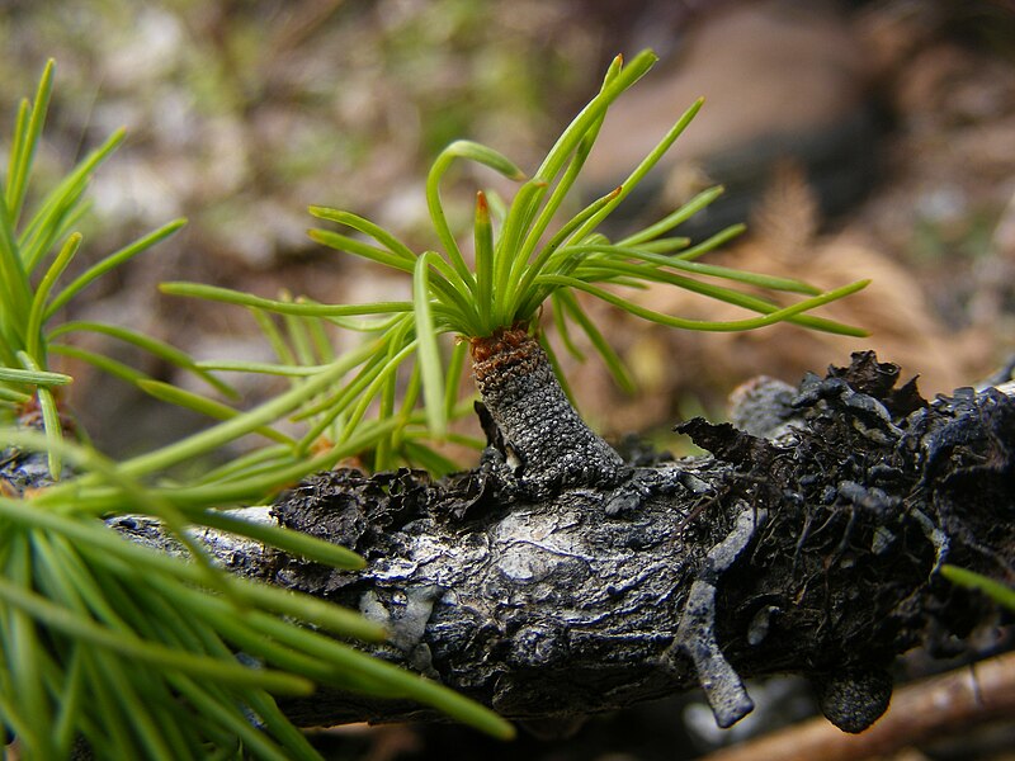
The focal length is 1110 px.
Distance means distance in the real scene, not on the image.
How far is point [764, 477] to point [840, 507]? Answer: 0.2 inches
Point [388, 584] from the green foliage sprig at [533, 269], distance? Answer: 1.0 inches
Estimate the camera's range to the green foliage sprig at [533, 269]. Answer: 3.1 inches
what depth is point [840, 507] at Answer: 3.1 inches
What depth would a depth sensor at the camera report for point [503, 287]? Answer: 3.2 inches
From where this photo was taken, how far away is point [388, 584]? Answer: 3.2 inches
